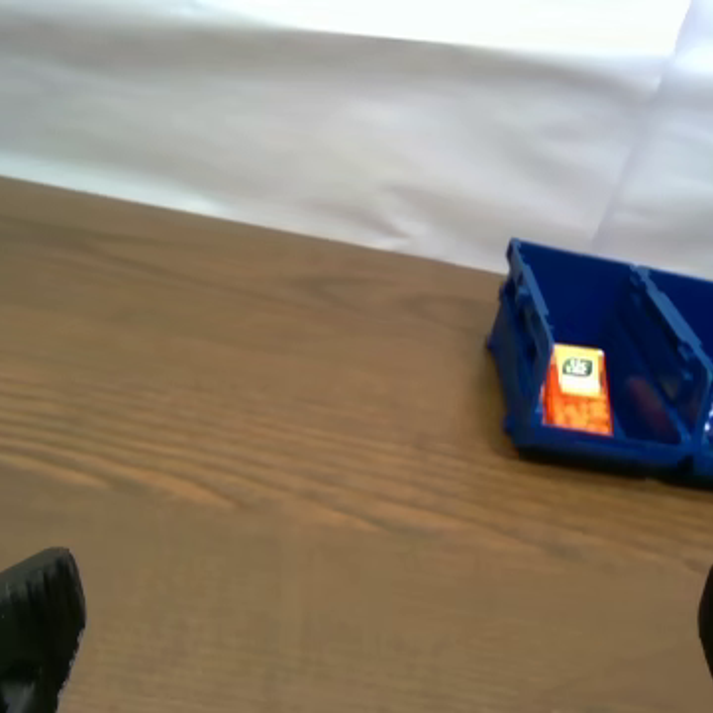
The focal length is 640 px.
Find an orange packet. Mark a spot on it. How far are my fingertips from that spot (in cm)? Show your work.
Where the fingertips would meet: pixel (379, 596), depth ≈ 9.6 cm
Orange packet: pixel (575, 403), depth ≈ 38.5 cm
Ahead = object depth − fingertip depth = 38.5 − 9.6 = 28.9 cm
Right of the fingertips ≈ 11.8 cm
Down from the fingertips ≈ -0.9 cm
Distance = √(ahead² + right² + down²) = √(28.9² + 11.8² + (-0.9)²) = 31.2 cm
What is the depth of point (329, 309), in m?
0.504
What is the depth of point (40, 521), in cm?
29.0
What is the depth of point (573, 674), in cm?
27.6
